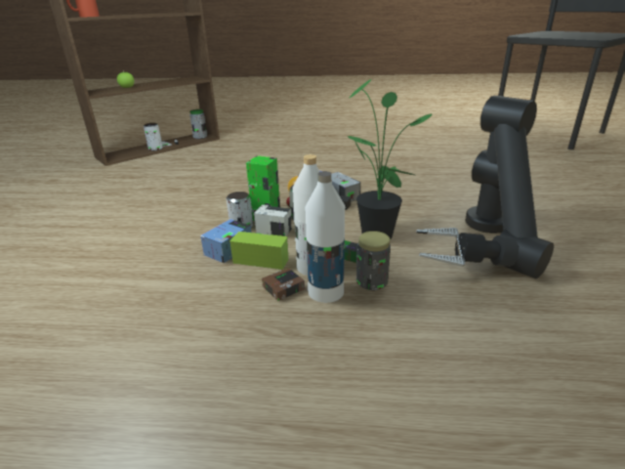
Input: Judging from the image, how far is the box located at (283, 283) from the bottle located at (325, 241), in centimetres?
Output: 17.9 centimetres.
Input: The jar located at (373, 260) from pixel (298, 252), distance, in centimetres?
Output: 20.8 centimetres.
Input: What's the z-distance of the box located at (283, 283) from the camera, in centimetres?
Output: 103.2 centimetres.
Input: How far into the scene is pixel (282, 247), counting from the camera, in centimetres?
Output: 111.7 centimetres.
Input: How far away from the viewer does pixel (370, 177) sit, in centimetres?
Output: 170.6 centimetres.
